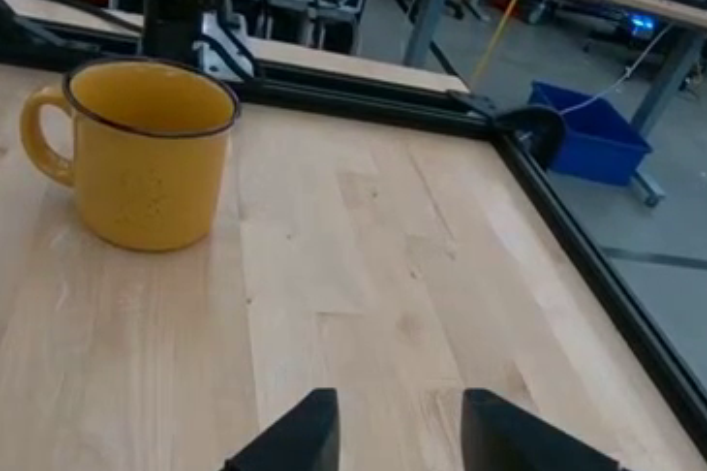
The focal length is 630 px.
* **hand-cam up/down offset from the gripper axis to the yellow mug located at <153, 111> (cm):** 2.9 up
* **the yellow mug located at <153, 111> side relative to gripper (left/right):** left
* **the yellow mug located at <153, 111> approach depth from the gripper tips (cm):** 37.8
